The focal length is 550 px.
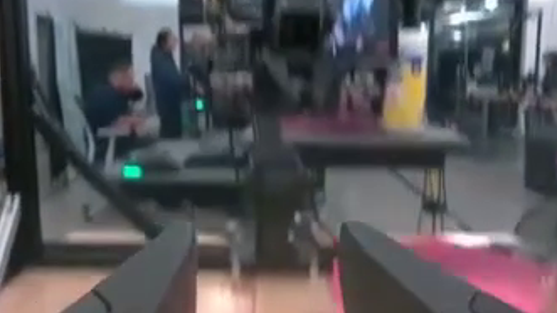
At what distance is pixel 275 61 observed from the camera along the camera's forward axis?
53.7 centimetres

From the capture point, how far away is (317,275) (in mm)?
758

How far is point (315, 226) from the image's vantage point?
31.68 inches

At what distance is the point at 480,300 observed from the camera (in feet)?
0.25

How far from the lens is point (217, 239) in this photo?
864 millimetres

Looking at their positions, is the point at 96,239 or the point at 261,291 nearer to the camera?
the point at 261,291

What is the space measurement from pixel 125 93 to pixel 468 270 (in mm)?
3598

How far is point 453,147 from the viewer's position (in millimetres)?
1125

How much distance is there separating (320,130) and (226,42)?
2.102 ft

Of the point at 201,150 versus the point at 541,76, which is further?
the point at 541,76

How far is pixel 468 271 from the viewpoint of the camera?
0.71m

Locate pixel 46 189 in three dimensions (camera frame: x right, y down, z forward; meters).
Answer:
(-0.350, 0.049, 0.788)

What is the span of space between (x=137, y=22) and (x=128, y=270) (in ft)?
15.88

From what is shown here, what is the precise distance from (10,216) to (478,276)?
24.41 inches

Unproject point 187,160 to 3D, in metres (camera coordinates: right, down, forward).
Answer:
(-0.210, 0.009, 1.231)

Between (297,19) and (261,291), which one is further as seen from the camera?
(261,291)

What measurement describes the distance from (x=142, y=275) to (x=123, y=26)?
191.18 inches

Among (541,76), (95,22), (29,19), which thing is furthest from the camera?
(541,76)

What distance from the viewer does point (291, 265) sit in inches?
30.13

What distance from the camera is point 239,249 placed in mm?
783

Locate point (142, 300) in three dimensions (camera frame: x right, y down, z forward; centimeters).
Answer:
(-1.8, 1.9, 6.9)

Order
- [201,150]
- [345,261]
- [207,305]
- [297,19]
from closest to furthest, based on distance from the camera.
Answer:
[345,261]
[297,19]
[207,305]
[201,150]

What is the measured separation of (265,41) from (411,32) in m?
0.73
